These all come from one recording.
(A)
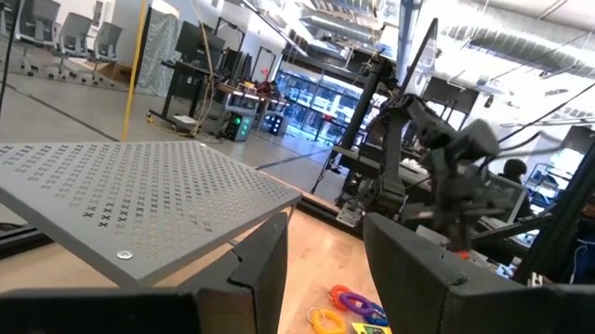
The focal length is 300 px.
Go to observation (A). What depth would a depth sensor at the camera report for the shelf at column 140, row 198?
about 0.27 metres

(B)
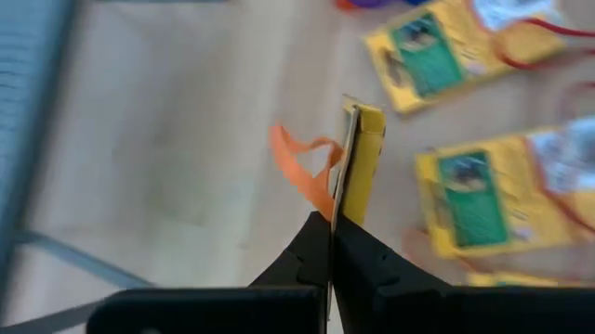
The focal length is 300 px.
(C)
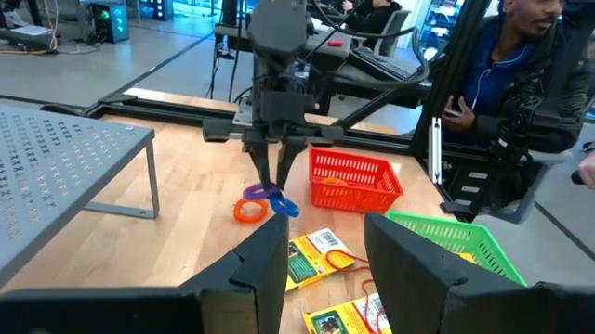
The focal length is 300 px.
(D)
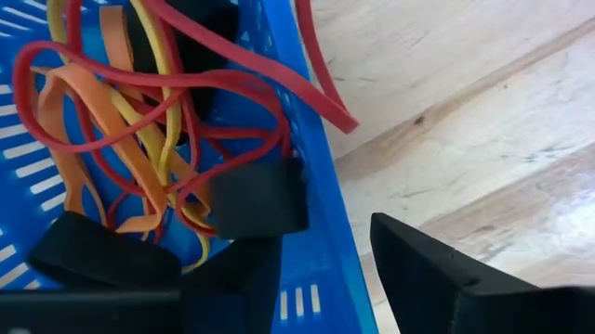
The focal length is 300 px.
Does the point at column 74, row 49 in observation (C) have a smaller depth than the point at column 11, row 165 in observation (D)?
no

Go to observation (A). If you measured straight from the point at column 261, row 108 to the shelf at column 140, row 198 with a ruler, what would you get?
about 5.12 metres

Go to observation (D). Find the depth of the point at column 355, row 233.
about 0.13 metres

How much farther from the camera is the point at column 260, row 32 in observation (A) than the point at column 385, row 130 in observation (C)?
4.25 metres

